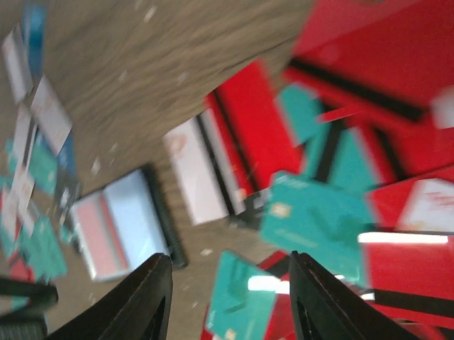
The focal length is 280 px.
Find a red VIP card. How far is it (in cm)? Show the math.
Pixel: (260, 145)
Edge pixels: (227, 80), (273, 172)
Apparent size = √((273 - 227)² + (172 - 80)²) = 103 px
Real size ≈ 7.7 cm
Depth = focal length × real size / apparent size = 280 × 7.7 / 103 = 20.9 cm
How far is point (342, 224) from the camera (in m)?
0.173
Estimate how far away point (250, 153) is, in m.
0.204
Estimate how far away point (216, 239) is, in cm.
23.6
